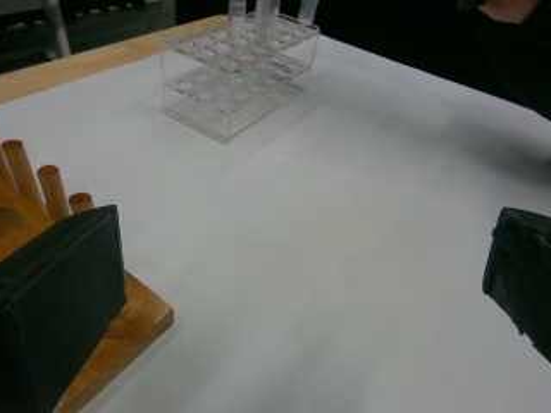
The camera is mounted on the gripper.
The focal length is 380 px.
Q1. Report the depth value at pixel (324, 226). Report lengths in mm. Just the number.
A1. 287

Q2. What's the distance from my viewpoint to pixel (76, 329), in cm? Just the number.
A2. 7.0

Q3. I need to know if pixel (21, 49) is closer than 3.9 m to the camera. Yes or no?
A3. yes

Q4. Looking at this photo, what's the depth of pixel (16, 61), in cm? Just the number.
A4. 162.4

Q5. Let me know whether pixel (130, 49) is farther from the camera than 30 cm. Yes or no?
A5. yes

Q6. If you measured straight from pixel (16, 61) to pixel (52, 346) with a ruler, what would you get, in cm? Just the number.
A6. 203.0

